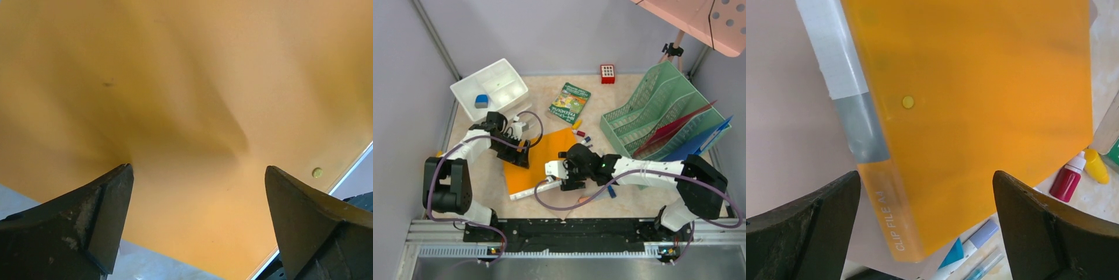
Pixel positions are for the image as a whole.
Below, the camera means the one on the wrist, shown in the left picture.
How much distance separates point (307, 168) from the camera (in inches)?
7.26

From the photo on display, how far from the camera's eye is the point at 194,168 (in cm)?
16.5

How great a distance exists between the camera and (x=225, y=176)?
0.566 ft

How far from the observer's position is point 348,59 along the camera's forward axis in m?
0.16

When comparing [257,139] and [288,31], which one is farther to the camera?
[257,139]

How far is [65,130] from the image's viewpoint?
5.70 inches

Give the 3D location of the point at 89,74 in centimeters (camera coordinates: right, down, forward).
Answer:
(-5.0, -3.4, 13.4)

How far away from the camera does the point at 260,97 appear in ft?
0.51

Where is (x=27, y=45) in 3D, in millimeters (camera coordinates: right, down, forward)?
(-78, -46, 125)

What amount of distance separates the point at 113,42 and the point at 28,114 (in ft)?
0.20

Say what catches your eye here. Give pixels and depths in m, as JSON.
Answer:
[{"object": "orange folder", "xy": [178, 87], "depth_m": 0.143}]

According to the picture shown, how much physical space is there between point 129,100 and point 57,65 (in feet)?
0.13

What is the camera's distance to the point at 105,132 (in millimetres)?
147

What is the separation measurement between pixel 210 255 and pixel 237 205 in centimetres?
4.8

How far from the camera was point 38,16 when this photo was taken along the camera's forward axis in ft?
0.40

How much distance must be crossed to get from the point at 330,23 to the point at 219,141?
3.81 inches

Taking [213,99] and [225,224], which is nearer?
[213,99]

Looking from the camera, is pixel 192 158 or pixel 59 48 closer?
pixel 59 48
